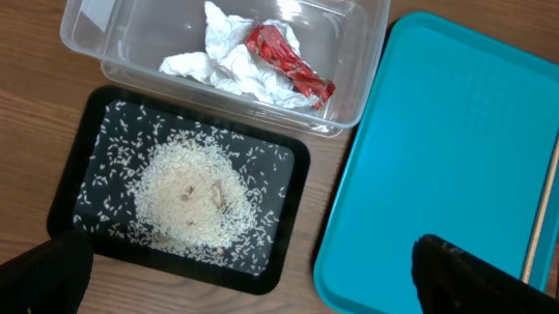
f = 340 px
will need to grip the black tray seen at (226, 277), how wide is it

19.9 centimetres

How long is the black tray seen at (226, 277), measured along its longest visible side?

28.6 centimetres

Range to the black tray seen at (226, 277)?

41.6 centimetres

